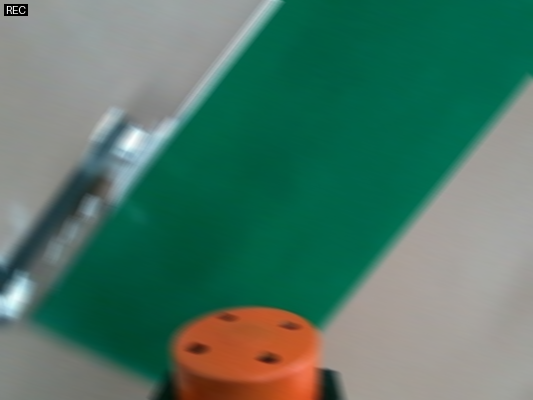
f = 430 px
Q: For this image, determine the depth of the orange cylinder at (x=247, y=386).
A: Looks like 11 cm.
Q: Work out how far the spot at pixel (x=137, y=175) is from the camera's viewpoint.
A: 22 cm or so.
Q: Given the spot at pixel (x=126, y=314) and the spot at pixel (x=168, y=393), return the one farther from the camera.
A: The spot at pixel (x=126, y=314) lies farther out.
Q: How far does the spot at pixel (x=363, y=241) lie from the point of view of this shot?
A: Maybe 27 cm.
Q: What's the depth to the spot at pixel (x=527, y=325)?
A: About 43 cm from the camera.
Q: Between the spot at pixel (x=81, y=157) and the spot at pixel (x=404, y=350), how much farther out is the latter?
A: Approximately 11 cm.
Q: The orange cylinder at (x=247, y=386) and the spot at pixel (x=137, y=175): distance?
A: 14 cm or so.
